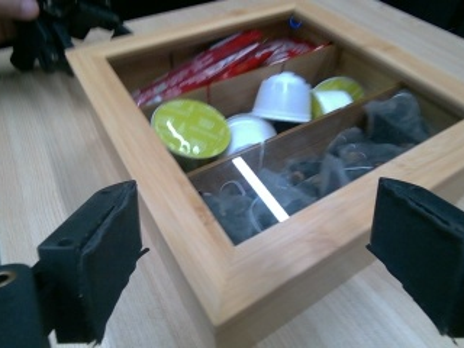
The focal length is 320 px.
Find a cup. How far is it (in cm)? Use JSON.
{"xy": [283, 105], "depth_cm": 23.2}
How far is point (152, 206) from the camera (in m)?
0.160
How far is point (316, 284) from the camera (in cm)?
17.1
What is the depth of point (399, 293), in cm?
20.8
